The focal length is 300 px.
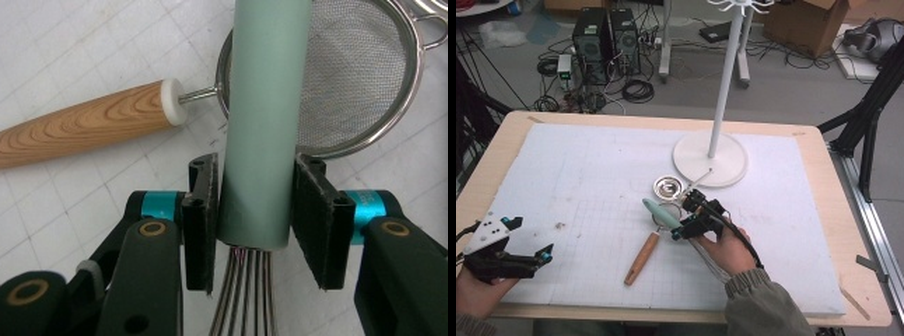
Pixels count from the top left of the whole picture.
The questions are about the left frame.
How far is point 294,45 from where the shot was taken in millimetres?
87

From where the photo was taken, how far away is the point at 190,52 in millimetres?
145

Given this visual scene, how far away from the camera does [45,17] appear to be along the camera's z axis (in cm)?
17.3

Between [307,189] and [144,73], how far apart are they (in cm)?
10.4

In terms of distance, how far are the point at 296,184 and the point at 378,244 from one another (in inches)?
1.29

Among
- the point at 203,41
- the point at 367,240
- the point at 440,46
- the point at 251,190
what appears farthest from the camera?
the point at 203,41

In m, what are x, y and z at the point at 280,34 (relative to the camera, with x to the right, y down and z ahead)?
(0.016, -0.038, 0.086)

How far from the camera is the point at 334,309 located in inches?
4.33

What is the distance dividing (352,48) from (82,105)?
0.12 metres

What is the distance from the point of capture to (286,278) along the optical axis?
112 mm

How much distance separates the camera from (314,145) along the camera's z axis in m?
0.12

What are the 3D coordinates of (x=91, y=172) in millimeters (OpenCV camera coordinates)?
(-64, 2, 146)

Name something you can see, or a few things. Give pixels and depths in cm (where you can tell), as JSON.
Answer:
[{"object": "pale green handle", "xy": [265, 120], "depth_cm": 8.9}, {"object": "mesh strainer", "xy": [355, 77]}]

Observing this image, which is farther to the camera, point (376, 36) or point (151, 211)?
point (376, 36)

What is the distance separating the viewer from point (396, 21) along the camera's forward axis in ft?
0.33

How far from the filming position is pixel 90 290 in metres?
0.07

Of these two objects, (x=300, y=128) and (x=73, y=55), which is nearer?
(x=300, y=128)

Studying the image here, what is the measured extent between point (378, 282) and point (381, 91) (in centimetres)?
8.4
